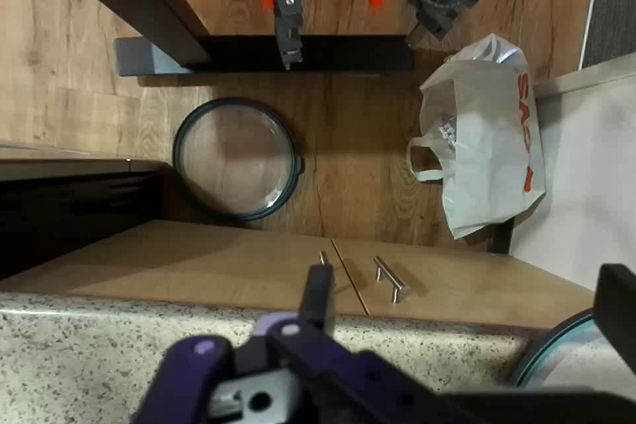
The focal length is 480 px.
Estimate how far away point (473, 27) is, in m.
1.322
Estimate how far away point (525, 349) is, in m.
0.467
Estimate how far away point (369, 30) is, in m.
1.270
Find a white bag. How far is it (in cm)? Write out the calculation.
Location: (478, 88)
Edge pixels: (442, 65), (519, 212)
Size in the image = sqrt((519 - 442)^2 + (212 - 65)^2) = 166 px
True size: about 37.4 cm
Distance = focal length * true size / size in the image = 480 * 37.4 / 166 = 108.1 cm
